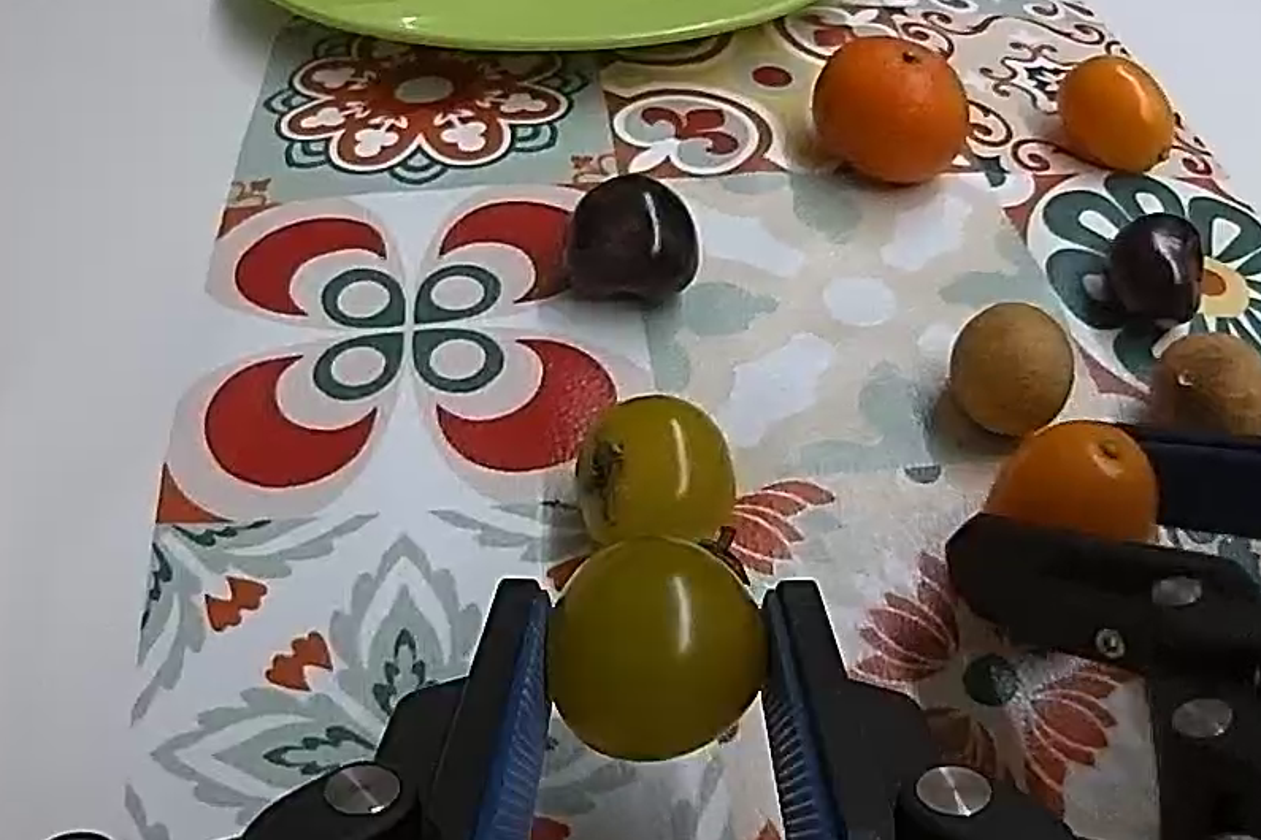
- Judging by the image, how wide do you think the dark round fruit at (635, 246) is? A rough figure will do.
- ~3 centimeters.
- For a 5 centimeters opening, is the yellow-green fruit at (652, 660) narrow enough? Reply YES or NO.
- YES.
